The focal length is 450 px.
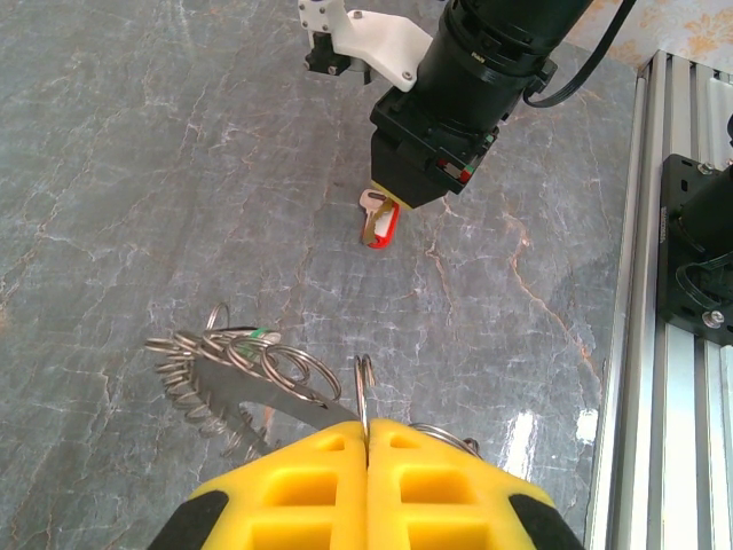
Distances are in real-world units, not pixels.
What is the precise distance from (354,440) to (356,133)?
1.143 ft

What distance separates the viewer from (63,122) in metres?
0.349

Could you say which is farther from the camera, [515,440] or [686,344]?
[686,344]

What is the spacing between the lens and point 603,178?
414 mm

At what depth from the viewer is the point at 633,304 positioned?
1.118 ft

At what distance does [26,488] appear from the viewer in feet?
0.723

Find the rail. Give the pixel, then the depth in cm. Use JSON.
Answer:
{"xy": [641, 343], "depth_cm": 32.4}

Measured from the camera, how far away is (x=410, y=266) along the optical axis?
0.327m

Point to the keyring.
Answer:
(236,378)

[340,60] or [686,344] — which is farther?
[686,344]

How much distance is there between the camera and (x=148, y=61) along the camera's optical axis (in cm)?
40.2

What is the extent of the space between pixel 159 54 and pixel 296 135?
15.7 cm

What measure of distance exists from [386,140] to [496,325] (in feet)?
0.477

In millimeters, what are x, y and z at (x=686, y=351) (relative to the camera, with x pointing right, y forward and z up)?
(238, 327, -55)

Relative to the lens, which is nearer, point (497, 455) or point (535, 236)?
point (497, 455)

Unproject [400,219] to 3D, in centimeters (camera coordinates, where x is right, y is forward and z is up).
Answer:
(3.0, 34.9, 4.4)

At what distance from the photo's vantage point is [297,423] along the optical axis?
258 mm

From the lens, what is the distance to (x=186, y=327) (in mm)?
276

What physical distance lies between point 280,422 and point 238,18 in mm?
410
